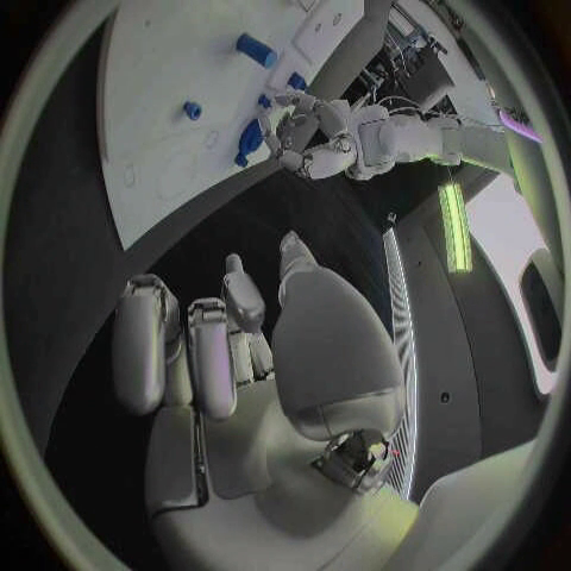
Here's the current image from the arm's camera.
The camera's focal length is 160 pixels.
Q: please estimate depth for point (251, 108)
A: 187 millimetres.
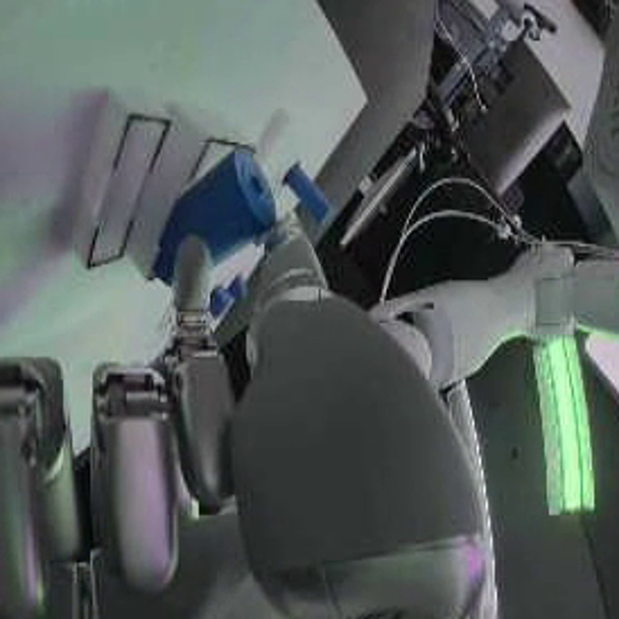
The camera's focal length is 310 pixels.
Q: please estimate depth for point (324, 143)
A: 272 millimetres.
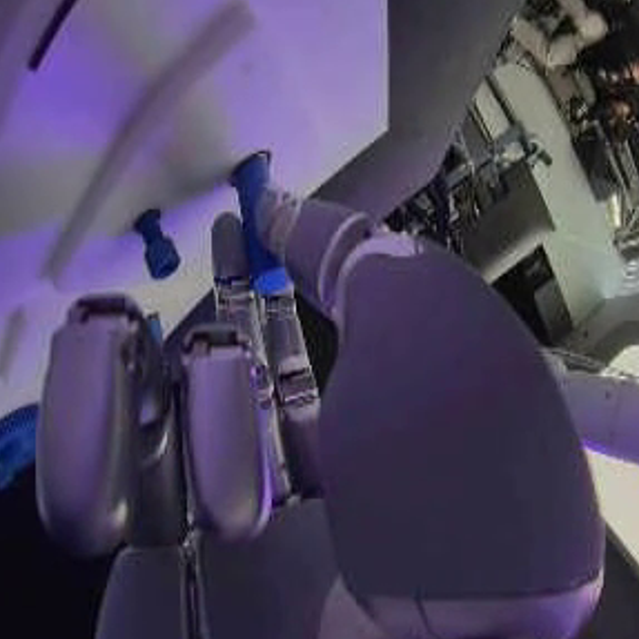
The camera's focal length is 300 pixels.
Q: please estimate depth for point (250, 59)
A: 84 millimetres.
